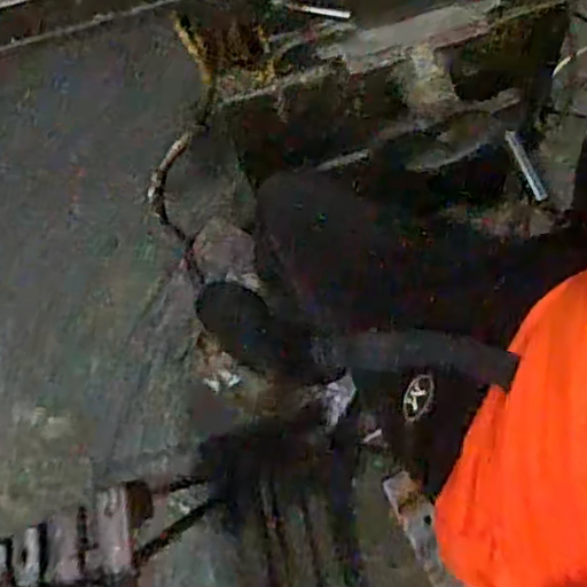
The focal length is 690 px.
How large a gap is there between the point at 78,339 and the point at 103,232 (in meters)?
0.205

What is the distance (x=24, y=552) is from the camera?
615mm

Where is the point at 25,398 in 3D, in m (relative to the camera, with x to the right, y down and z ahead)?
(-0.456, 0.163, 1.309)

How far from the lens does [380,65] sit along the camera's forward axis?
649 millimetres

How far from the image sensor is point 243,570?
1.217 m

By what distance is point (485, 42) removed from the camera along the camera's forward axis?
65.4cm

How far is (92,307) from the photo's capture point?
141.5cm

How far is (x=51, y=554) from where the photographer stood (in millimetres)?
623

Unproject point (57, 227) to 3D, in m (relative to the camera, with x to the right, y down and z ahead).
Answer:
(-0.473, -0.149, 1.462)

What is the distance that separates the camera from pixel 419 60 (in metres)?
0.647

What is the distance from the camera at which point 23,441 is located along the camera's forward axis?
126.6 centimetres

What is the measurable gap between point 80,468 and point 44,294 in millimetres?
372

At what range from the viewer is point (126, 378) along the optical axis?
1283mm

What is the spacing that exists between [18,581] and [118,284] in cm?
87.3

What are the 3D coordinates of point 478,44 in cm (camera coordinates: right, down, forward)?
(18.9, -25.4, 65.4)
